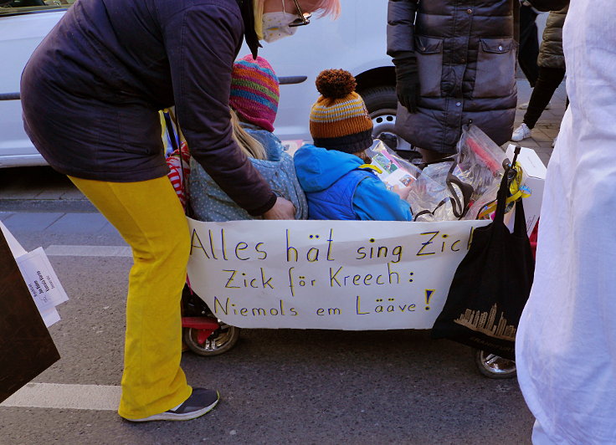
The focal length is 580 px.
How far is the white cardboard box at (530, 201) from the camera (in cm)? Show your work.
Opposite edges: (508, 145), (531, 232)
Actual size ≈ 32.9 cm
Apparent size = √((531 − 508)² + (232 − 145)²) = 90 px
Distance = focal length × actual size ÷ apparent size = 580 × 32.9 ÷ 90 = 212.0 cm
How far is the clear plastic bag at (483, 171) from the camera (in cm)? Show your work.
Opposite edges: (480, 129), (467, 219)
Actual size ≈ 35.4 cm
Apparent size = √((480 − 467)² + (219 − 129)²) = 91 px
Distance = focal length × actual size ÷ apparent size = 580 × 35.4 ÷ 91 = 225.6 cm
